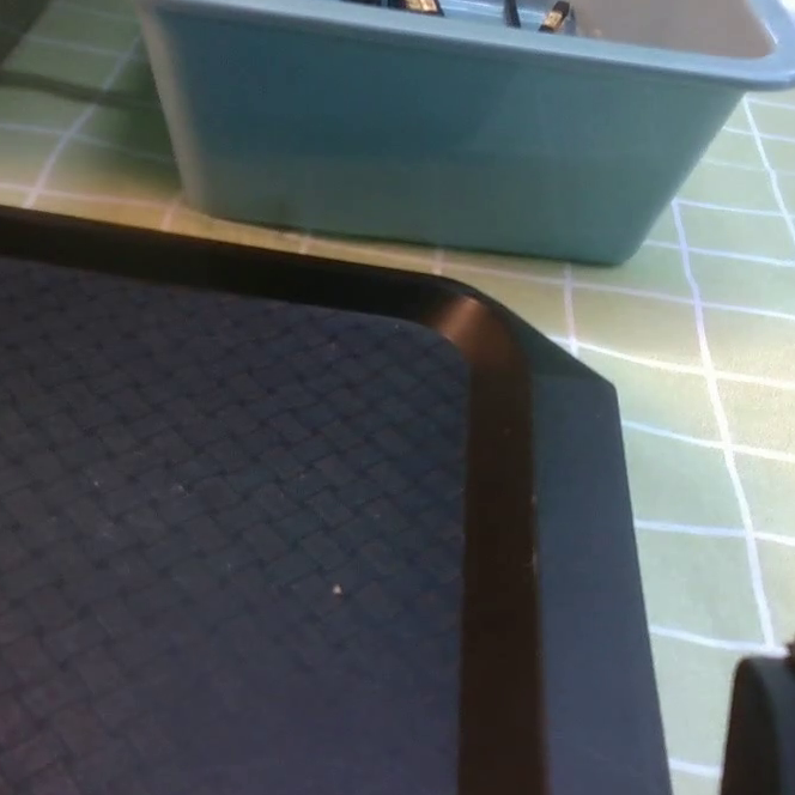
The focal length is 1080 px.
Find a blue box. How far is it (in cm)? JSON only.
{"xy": [453, 144], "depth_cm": 35.0}
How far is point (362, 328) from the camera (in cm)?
34.7
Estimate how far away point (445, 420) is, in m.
0.320
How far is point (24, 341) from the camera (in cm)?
31.6
